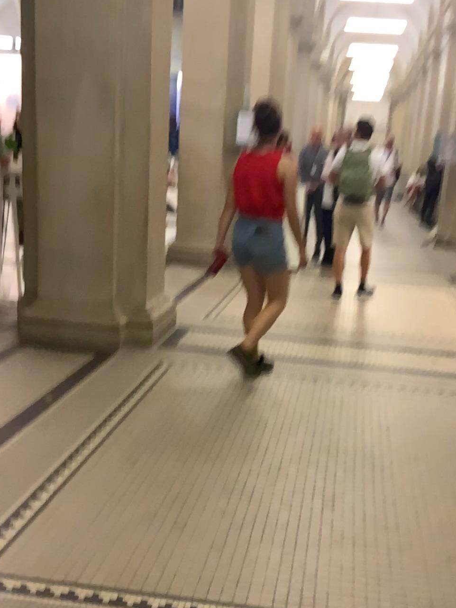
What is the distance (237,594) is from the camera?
2.49 m

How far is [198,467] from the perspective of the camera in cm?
349

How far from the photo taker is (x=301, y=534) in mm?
2906

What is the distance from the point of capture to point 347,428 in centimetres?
409

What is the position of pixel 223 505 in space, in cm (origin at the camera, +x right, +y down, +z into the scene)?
(-2, 84, 312)

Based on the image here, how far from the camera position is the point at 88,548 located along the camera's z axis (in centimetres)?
272

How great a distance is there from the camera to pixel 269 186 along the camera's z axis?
180 inches

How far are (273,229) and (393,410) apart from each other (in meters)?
1.31

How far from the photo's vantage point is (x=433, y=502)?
10.6 feet

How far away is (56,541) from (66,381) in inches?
73.0

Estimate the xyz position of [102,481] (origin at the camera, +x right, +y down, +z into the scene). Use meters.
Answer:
(-0.54, 0.77, 3.28)

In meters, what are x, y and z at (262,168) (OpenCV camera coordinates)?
(0.21, -0.80, 4.56)

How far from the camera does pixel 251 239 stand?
15.2 feet

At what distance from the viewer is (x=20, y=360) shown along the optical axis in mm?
4876
